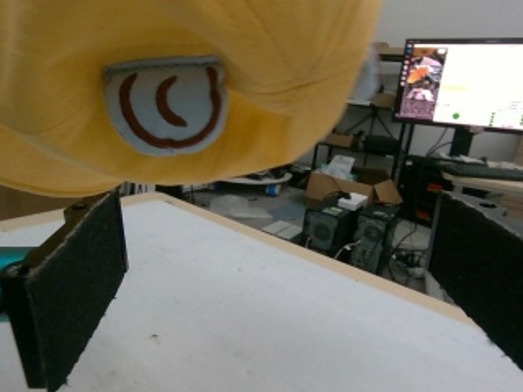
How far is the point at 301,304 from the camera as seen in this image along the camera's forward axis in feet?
1.278

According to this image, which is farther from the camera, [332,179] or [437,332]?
[332,179]

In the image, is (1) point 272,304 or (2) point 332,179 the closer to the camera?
(1) point 272,304

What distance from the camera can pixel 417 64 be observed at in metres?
1.603

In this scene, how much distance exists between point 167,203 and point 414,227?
7.510ft

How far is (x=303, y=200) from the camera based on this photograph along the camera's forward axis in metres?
3.022

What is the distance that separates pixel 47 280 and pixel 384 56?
10.214 ft

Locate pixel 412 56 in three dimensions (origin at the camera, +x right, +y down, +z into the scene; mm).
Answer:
(664, -619, 1607)

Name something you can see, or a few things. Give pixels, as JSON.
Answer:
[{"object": "hat", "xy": [139, 84]}]

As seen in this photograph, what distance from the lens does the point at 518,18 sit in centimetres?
244.2

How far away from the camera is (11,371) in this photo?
0.255 m

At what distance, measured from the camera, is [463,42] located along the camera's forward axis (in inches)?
59.58

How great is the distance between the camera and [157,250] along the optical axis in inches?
18.42

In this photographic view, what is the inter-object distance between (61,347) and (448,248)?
0.307 feet

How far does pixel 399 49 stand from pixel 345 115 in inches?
30.00

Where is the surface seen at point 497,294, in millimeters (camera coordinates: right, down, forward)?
(51, 21, 80)

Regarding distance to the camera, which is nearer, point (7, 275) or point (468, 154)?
point (7, 275)

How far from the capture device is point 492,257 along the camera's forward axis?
82 mm
